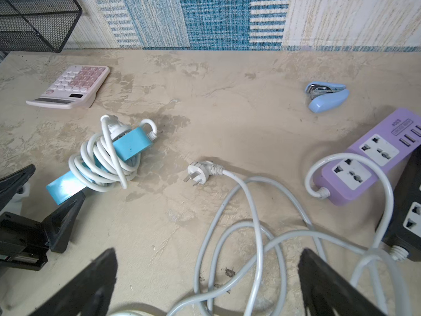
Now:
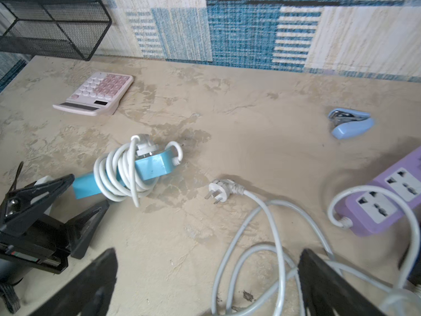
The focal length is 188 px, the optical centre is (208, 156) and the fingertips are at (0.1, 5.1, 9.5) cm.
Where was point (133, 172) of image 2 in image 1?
[113, 155]
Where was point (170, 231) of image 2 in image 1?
[152, 217]
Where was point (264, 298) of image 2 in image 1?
[242, 271]
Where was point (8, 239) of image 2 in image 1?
out of view
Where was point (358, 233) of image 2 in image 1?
[336, 201]
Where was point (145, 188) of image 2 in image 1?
[129, 169]
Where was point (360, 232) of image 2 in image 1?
[337, 200]
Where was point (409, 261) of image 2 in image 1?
[384, 224]
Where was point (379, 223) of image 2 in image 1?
[355, 189]
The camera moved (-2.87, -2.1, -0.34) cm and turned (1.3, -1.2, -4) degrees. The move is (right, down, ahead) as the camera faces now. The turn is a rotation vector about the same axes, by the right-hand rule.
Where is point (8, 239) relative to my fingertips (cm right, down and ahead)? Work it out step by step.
Match in image 1: out of view, so can't triangulate
Depth: about 21.1 cm
Right of the camera: about -22.5 cm
Down from the camera: about 8.8 cm
Offset = (right, down, depth) - fingertips = (-22.5, 8.8, 21.1) - (0.1, 5.1, 9.5) = (-22.6, 3.7, 11.6) cm
Is that point where the fingertips would close? no
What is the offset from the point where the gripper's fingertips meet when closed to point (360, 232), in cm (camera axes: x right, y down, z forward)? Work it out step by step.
Match in image 1: (337, 200)
Lens distortion: small
With the camera's turn undone = (337, 200) rotated by (-1.3, 1.2, 4) degrees = (340, 214)
Disparity in x = 340 - 360 = -20 px
Pixels from centre = 340 - 208 = 132 px
Depth = (focal length * move right - pixels from centre * move ahead) / disparity = (188 * (-2.87) - 132 * (-0.34)) / (-20) = (-539.56 - (-44.88)) / (-20) = -494.68 / (-20) = 24.7 cm
Right of the camera: about 20.1 cm
Down from the camera: about 9.4 cm
Offset = (right, down, depth) - fingertips = (20.1, 9.4, 24.7) - (0.1, 5.1, 9.5) = (20.0, 4.3, 15.2) cm
Is that point where the fingertips would close? no
